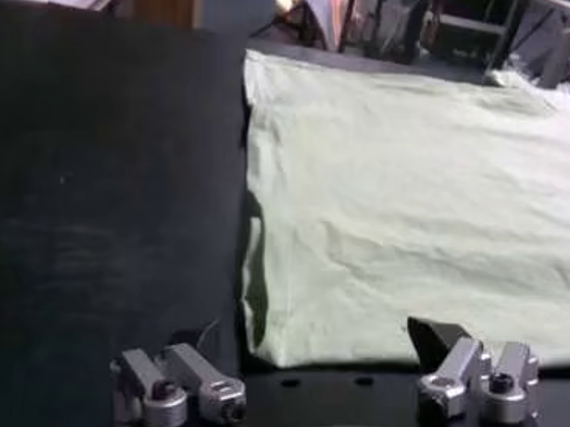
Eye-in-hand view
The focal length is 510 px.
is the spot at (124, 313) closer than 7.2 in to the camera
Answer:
No
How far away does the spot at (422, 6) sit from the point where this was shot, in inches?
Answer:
Somewhere near 83.9 in.
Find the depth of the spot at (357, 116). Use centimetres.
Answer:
Around 49.4 cm.
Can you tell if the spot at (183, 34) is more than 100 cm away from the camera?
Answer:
No
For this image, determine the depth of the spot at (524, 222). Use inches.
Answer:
Around 15.1 in.
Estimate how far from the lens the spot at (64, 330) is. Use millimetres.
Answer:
I'd say 228 mm.
